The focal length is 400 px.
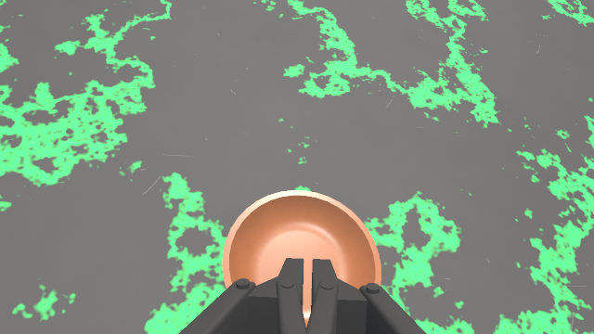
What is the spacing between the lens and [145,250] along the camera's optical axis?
192 mm

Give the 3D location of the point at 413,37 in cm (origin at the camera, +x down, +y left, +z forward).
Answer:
(-10.2, -9.2, 31.8)

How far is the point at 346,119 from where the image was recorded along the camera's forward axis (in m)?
0.259

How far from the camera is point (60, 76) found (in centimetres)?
23.9

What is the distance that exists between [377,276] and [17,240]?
167 millimetres

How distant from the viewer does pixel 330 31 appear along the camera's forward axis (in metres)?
0.305

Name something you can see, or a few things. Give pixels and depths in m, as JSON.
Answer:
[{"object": "bowl", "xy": [300, 237], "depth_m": 0.205}]

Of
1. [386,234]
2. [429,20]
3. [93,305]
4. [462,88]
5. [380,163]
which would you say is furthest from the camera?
[429,20]

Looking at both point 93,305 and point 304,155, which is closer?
point 93,305

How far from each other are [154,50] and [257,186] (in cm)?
12.0

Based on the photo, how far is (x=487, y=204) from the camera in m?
0.241

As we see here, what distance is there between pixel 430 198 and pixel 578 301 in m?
0.093

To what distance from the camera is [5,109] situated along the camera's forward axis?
0.724 ft

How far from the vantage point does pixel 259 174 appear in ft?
0.740

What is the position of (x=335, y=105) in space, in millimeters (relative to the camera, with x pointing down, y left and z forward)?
(-40, -25, 264)

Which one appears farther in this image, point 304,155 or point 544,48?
point 544,48

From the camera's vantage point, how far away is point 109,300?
178 mm
